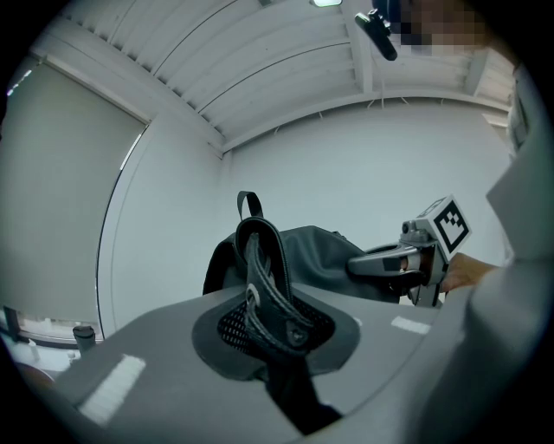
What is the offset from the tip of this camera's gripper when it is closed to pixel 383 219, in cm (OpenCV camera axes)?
(82.7, -5.9, 74.8)

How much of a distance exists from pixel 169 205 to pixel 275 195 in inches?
42.30

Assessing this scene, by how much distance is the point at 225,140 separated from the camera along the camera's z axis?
1805 millimetres

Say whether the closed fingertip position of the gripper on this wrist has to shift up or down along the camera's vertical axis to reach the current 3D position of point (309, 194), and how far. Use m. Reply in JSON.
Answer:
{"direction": "up", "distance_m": 0.294}

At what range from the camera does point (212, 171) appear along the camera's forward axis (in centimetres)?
163.4

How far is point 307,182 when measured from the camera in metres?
1.212

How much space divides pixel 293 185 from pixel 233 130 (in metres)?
1.363

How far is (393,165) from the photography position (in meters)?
0.893

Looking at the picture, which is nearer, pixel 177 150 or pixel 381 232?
pixel 381 232

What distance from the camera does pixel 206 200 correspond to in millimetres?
1481

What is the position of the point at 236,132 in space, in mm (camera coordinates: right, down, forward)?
(-602, -1344, 1721)

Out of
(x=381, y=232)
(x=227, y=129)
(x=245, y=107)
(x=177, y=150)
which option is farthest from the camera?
(x=227, y=129)

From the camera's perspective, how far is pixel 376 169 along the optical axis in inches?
37.62

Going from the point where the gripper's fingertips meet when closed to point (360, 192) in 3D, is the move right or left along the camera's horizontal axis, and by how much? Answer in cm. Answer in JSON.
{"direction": "right", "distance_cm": 70.3}

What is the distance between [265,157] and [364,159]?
3.679 feet

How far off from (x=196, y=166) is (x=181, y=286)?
4.496 ft

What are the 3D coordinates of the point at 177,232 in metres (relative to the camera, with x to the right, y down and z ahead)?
(-0.967, 0.119, 1.091)

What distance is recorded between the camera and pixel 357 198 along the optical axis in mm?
982

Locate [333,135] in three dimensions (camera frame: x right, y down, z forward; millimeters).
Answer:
(625, -928, 1213)

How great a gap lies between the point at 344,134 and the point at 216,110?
162.6 centimetres

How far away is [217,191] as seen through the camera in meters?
1.676

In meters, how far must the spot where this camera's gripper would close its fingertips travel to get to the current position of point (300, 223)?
1.054

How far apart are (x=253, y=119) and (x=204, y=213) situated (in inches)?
56.00

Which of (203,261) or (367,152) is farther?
(203,261)

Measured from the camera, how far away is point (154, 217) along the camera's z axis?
912 millimetres

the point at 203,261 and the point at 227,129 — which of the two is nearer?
the point at 203,261

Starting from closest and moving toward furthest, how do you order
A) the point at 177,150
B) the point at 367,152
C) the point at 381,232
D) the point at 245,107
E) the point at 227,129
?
the point at 381,232 → the point at 367,152 → the point at 177,150 → the point at 245,107 → the point at 227,129
